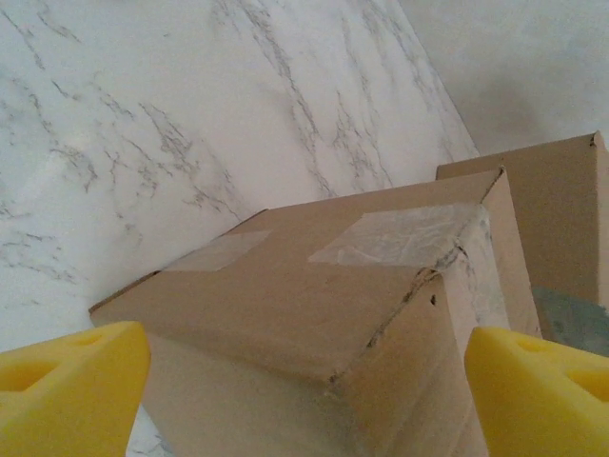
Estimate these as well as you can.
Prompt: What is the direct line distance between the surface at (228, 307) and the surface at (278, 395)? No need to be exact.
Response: That's roughly 4 centimeters.

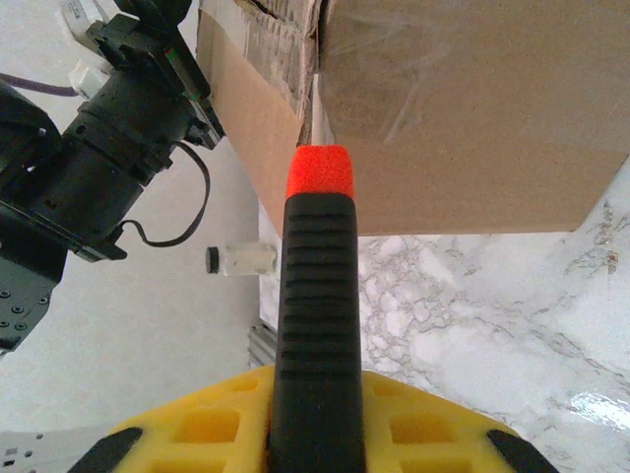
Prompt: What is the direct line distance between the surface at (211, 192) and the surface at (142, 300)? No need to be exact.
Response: That's roughly 23 centimeters.

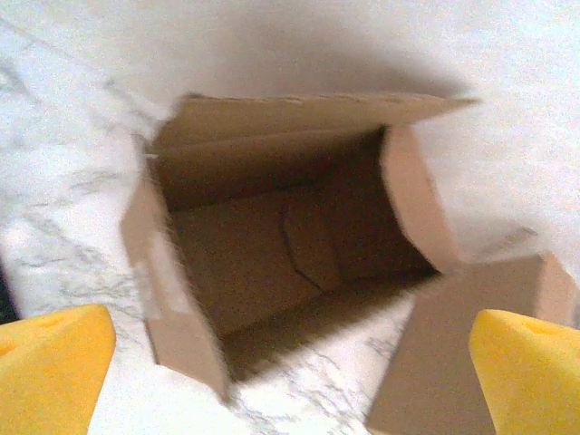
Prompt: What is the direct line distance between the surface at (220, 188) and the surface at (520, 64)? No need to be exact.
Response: That's roughly 25 centimeters.

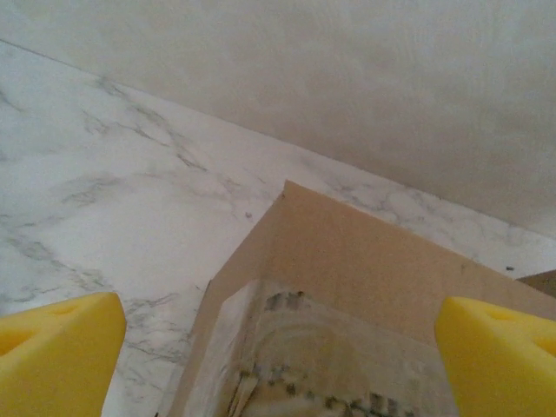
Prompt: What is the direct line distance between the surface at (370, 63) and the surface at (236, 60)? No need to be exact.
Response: That's roughly 10 centimeters.

